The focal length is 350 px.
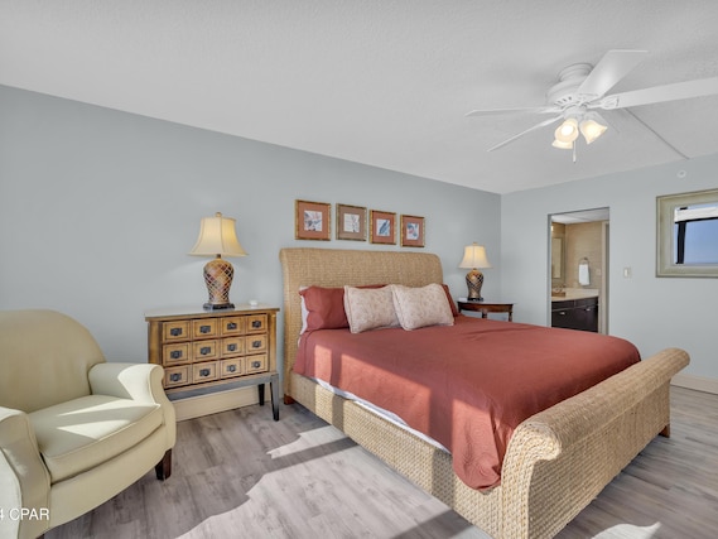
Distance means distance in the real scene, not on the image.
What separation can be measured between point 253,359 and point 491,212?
13.2 ft

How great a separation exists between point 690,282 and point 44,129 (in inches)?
226

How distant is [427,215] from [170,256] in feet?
9.62

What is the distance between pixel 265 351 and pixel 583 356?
220cm

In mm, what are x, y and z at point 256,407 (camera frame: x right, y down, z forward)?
(-902, 1215, 3128)

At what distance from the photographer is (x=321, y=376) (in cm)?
266

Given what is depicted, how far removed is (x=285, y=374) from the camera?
3.16 metres

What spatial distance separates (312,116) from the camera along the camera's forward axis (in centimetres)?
267

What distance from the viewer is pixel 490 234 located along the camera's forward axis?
5193mm

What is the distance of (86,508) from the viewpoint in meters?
1.46

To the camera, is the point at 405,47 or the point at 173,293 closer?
the point at 405,47

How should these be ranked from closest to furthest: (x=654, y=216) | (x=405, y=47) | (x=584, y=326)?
(x=405, y=47)
(x=654, y=216)
(x=584, y=326)

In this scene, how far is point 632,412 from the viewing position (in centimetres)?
202

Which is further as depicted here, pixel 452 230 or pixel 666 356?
pixel 452 230

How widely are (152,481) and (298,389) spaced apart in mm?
1184

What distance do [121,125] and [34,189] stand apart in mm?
726

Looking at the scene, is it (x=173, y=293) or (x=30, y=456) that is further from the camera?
(x=173, y=293)

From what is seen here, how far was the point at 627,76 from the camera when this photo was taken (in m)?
2.05

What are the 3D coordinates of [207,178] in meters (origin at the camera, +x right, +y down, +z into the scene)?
(-1.27, -0.77, 2.99)

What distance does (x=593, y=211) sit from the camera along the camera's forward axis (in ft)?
15.3

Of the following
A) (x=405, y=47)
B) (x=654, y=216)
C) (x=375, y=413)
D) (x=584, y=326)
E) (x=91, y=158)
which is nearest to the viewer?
(x=405, y=47)

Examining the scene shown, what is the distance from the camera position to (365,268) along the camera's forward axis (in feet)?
12.1

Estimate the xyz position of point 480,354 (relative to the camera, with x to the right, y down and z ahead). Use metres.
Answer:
(0.70, 0.49, 2.04)
